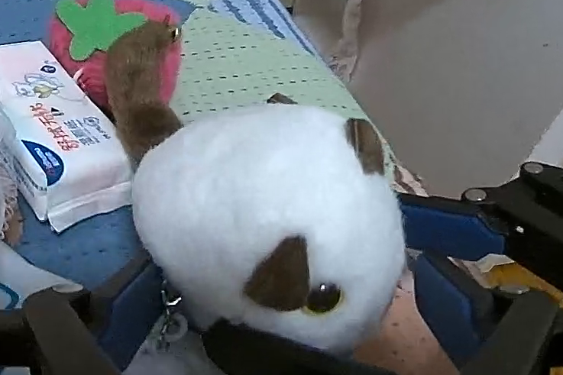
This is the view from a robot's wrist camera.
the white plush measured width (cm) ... 7.4
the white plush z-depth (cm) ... 13.9
